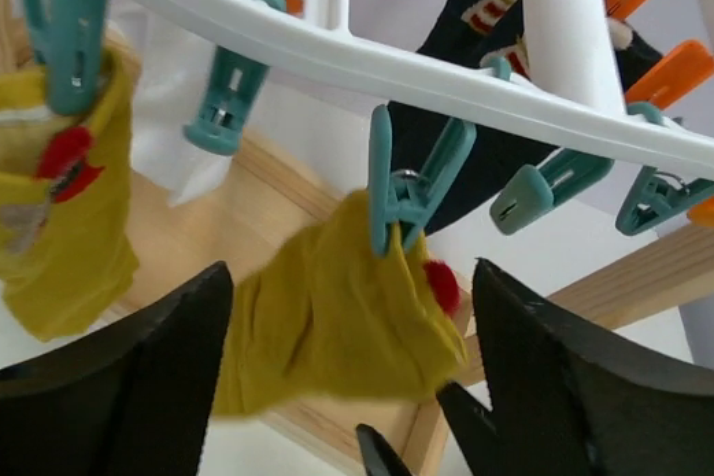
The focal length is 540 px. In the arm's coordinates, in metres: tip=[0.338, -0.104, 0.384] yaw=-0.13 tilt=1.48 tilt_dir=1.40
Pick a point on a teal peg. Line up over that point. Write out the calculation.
Teal peg: at (407, 183)
Where the gripper would land: (155, 463)
Offset right in the picture ~ 0.020 m
Offset up in the picture ~ 0.037 m
Picture right, in the arm's axes = (cos(yaw), sin(yaw)) = (cos(-0.13), sin(-0.13)) = (0.992, -0.130)
Picture up, in the arm's axes = (-sin(yaw), cos(yaw)) = (0.130, 0.992)
Move = offset right * picture right + offset up * picture up = 0.020 * (0.992, -0.130) + 0.037 * (0.130, 0.992) = (0.025, 0.034) m
Target = tip + move = (0.338, -0.104) + (0.025, 0.034) = (0.363, -0.070) m
Distance to move = sqrt(0.025**2 + 0.034**2) = 0.042 m
Lined up to begin with (within 0.02 m)? 0.042 >= 0.02, so no
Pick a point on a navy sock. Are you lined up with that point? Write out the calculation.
Navy sock: at (469, 45)
Where the gripper would land: (155, 463)
Offset right in the picture ~ 0.110 m
Offset up in the picture ~ 0.211 m
Picture right, in the arm's axes = (cos(yaw), sin(yaw)) = (cos(-0.13), sin(-0.13)) = (0.992, -0.130)
Picture up, in the arm's axes = (-sin(yaw), cos(yaw)) = (0.130, 0.992)
Move = offset right * picture right + offset up * picture up = 0.110 * (0.992, -0.130) + 0.211 * (0.130, 0.992) = (0.137, 0.195) m
Target = tip + move = (0.338, -0.104) + (0.137, 0.195) = (0.475, 0.091) m
Distance to move = sqrt(0.137**2 + 0.195**2) = 0.238 m
Lined up (within 0.02 m)? 0.238 >= 0.02, so no
